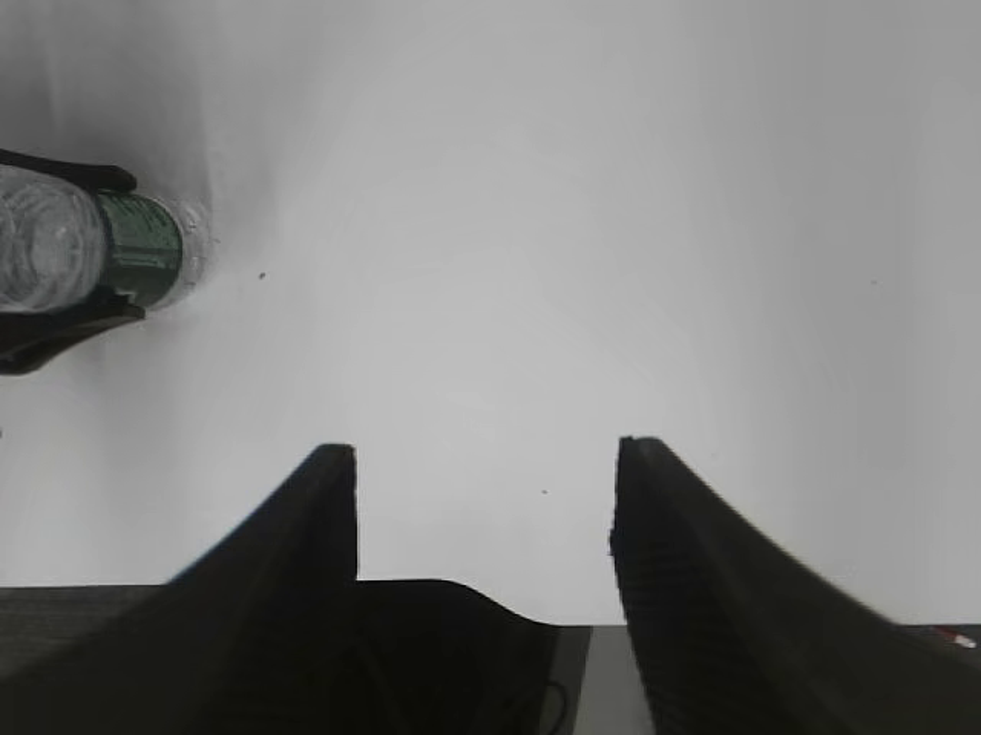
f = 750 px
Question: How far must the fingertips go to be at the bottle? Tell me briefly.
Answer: 0.25 meters, roughly.

